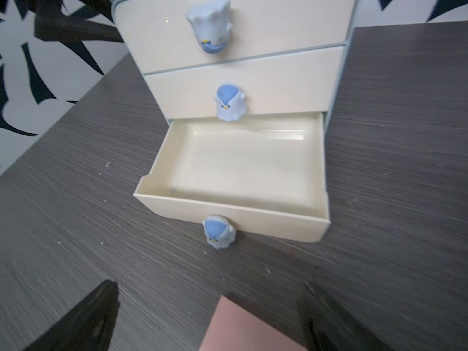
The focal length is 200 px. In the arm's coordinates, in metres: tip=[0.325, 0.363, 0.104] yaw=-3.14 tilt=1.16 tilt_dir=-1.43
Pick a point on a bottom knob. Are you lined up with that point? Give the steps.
Bottom knob: pixel (218, 232)
Where the gripper would land, going straight down: (243, 311)
Error right in the image ~ -0.010 m
Error up in the image ~ 0.049 m
Image right, in the arm's axes = (cos(yaw), sin(yaw)) = (cos(-3.14), sin(-3.14)) = (-1.000, -0.002)
Image up, in the arm's axes = (-sin(yaw), cos(yaw)) = (0.002, -1.000)
Move = error right * image right + error up * image up = -0.010 * (-1.000, -0.002) + 0.049 * (0.002, -1.000) = (0.010, -0.049) m
Goal = tip + move = (0.325, 0.363) + (0.010, -0.049) = (0.335, 0.314) m
Distance to move = sqrt(0.010**2 + (-0.049)**2) = 0.050 m
Lined up (within 0.02 m)? 0.050 >= 0.02, so no
